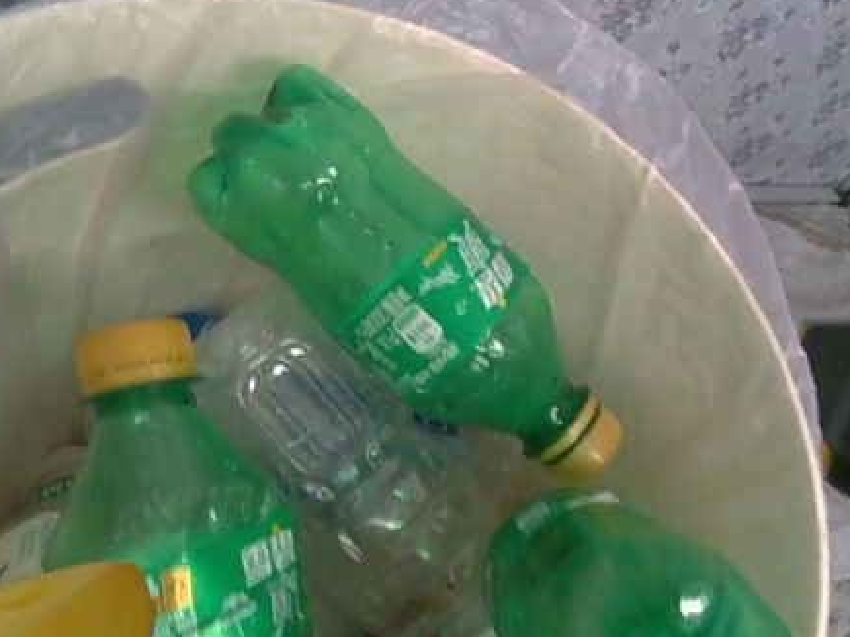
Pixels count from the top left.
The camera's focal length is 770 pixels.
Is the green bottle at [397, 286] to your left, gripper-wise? yes
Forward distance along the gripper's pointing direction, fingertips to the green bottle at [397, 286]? 139 millimeters in the pointing direction.
